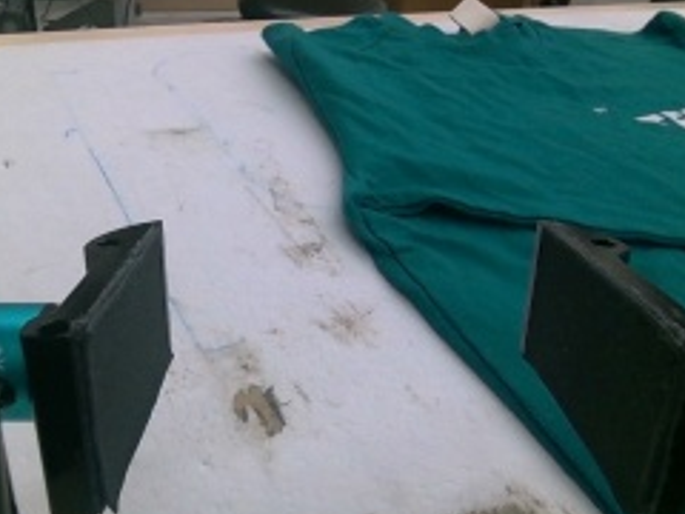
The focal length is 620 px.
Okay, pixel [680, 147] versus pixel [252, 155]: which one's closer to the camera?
pixel [252, 155]

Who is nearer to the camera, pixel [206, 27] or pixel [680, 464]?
pixel [680, 464]

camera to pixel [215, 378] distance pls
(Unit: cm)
16.2

